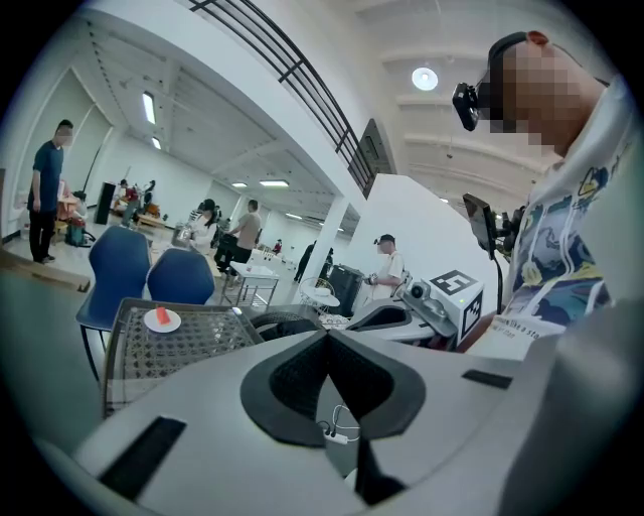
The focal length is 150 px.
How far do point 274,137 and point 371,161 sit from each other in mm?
4949

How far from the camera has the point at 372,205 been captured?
3.435 m

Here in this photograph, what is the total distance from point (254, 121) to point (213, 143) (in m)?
1.832

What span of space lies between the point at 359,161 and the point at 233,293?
3.751 meters

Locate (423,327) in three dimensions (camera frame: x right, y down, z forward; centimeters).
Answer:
(12.1, 8.8, 15.7)

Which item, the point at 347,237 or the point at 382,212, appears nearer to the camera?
the point at 382,212

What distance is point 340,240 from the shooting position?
5435mm

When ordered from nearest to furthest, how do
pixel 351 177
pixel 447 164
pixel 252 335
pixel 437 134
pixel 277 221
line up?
pixel 252 335 < pixel 351 177 < pixel 437 134 < pixel 447 164 < pixel 277 221

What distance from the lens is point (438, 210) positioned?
2789 mm

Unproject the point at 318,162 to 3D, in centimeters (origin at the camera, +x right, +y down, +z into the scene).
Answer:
(-8.7, -134.9, 201.6)

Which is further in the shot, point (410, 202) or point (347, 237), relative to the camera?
point (347, 237)

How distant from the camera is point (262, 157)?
8.952 ft

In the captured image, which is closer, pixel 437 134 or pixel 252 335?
pixel 252 335

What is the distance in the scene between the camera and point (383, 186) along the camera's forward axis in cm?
338.7

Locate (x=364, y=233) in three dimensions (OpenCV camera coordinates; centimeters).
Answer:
(92.7, -50.5, 341.0)

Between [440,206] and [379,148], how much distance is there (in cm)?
343.4

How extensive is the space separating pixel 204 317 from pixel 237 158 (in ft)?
12.664

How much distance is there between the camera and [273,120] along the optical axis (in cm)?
132.2

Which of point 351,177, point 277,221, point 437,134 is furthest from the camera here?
point 277,221

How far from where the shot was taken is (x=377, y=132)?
156.58 inches

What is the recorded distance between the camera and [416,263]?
286.3 cm

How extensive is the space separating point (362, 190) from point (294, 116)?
8.212 ft

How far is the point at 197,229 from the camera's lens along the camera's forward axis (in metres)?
1.745
